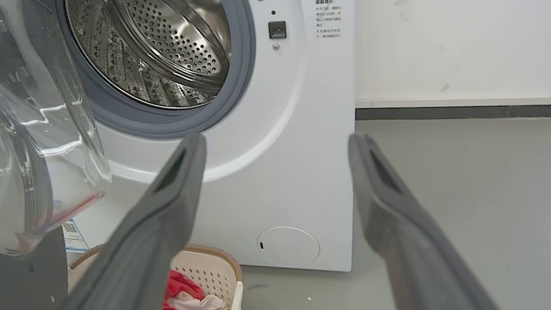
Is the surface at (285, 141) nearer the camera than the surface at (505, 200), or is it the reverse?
The surface at (285, 141)

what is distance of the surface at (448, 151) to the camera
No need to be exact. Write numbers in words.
One hundred centimetres

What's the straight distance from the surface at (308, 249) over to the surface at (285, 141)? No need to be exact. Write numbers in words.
Twenty-four centimetres

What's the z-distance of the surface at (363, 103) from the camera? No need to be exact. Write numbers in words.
One hundred thirteen centimetres

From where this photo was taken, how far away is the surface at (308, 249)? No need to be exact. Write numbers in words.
Sixty-seven centimetres

